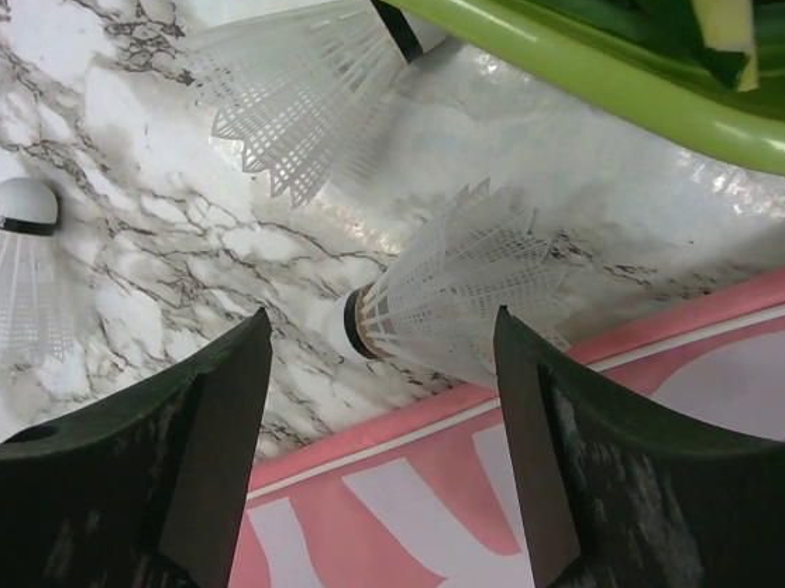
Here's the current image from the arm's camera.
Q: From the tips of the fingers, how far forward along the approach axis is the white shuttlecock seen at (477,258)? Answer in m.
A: Looks like 0.042 meters.
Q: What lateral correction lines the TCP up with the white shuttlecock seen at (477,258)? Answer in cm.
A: Maybe 3.2 centimeters to the right.
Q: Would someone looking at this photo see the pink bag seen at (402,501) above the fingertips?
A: No.
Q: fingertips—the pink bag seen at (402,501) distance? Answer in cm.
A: 8.9 centimeters from the fingertips.
